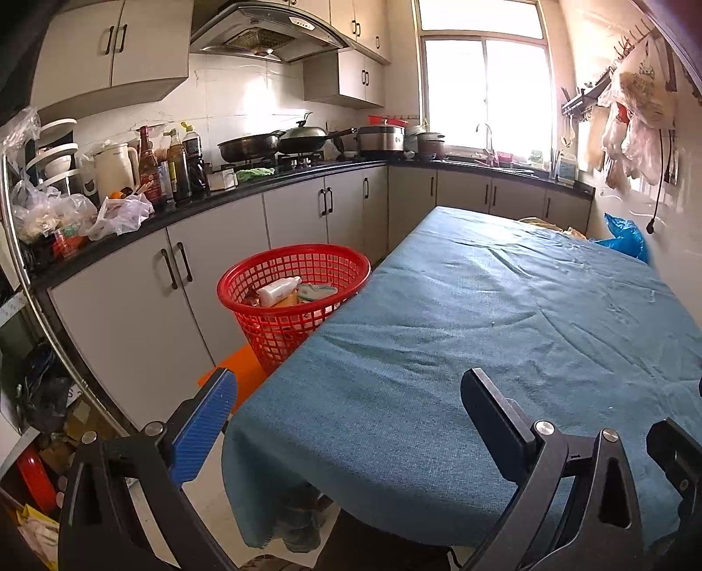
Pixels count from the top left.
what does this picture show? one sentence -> A kitchen with pale cabinets along a dark counter, pans on the stove, a red plastic basket, and a table covered by a blue cloth, with black gripper parts in the foreground.
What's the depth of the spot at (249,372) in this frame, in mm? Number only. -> 431
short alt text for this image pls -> Kitchen with cloth-covered table and gripper arms
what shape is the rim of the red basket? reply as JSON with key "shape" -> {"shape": "round"}
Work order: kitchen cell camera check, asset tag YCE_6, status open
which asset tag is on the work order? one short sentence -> The asset tag on the work order is YCE_6.
